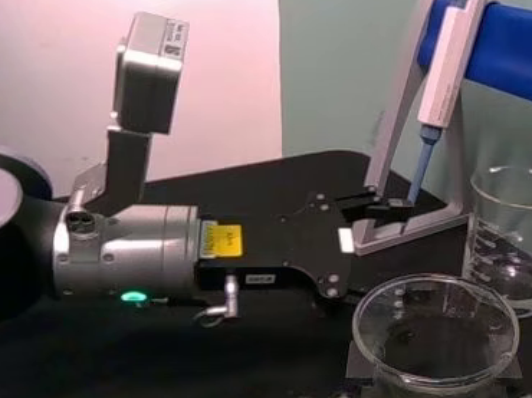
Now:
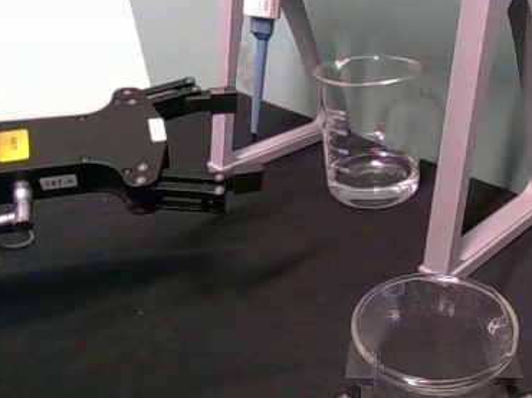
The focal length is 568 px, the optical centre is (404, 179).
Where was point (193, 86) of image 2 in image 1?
[375, 196]
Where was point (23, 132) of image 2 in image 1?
[237, 228]
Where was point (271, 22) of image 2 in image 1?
[440, 130]
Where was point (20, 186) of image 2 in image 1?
[231, 280]
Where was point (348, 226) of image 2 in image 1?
hidden
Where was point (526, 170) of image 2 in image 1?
out of view
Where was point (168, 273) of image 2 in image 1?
[313, 353]
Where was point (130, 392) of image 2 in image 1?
out of view
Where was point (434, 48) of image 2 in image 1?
out of view
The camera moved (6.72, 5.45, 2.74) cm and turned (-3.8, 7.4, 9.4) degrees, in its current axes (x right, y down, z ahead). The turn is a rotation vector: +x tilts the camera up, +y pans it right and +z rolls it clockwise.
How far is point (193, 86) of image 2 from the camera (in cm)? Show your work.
Match in image 1: (375, 196)
Lens distortion: small
With the camera's turn undone = (375, 196) rotated by (3.8, -7.4, -9.4) degrees = (301, 169)
Shift in x = 301 - 193 = 108 px
Pixels from centre = 301 - 404 = -103 px
Depth = (focal length * move right - pixels from centre * move ahead) / shift = (568 * 6.72 - (-103) * 2.74) / 108 = (3816.96 - (-282.22)) / 108 = 4099.18 / 108 = 38.0 cm
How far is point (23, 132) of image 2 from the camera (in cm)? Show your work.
Match in image 1: (237, 228)
Lens distortion: small
With the camera's turn undone = (237, 228) rotated by (3.8, -7.4, -9.4) degrees = (163, 226)
Shift in x = 163 - 23 = 140 px
Pixels from centre = 163 - 404 = -241 px
Depth = (focal length * move right - pixels from centre * move ahead) / shift = (568 * 6.72 - (-241) * 2.74) / 140 = (3816.96 - (-660.34)) / 140 = 4477.3 / 140 = 32.0 cm
